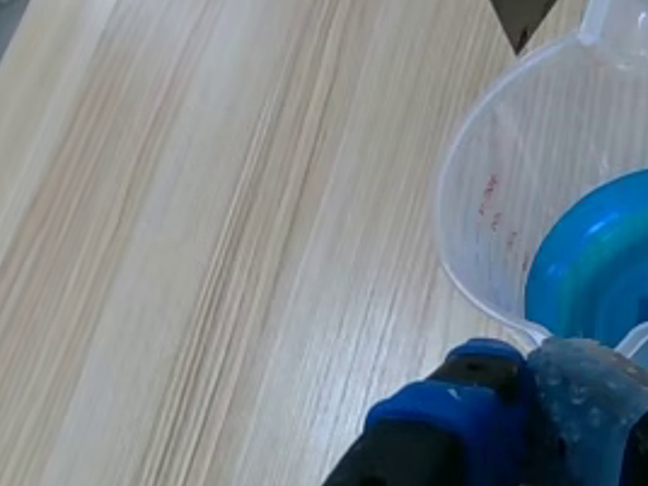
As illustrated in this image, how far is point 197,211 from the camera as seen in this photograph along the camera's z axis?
42.4 cm

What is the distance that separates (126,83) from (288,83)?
0.103 metres

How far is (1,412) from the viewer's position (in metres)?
0.412

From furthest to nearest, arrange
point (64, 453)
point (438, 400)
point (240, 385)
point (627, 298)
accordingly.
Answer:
point (64, 453) > point (240, 385) > point (627, 298) > point (438, 400)

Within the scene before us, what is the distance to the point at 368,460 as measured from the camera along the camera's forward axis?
0.093m

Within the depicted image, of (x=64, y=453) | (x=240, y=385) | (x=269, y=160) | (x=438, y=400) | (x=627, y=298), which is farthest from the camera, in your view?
(x=269, y=160)

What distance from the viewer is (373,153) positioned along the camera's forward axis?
0.391 metres

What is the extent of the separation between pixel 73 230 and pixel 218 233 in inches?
3.40

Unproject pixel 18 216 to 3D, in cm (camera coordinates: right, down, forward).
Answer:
(-14.7, -1.1, 48.7)

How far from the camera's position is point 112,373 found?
0.393 m

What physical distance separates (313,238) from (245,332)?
0.150 ft

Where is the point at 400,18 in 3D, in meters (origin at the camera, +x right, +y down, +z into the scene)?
(0.034, -0.096, 0.431)

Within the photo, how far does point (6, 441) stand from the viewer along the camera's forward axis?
40.1 cm

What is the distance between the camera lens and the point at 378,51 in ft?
1.393

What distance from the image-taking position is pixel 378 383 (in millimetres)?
326

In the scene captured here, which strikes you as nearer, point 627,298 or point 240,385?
point 627,298

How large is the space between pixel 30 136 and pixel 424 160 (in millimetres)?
239

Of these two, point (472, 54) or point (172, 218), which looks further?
point (172, 218)

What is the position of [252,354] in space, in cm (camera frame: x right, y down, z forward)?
(-2.6, 4.2, 36.2)

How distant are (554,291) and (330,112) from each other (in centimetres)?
17.4

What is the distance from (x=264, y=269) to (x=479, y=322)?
0.100 metres

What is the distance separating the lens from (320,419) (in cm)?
33.0
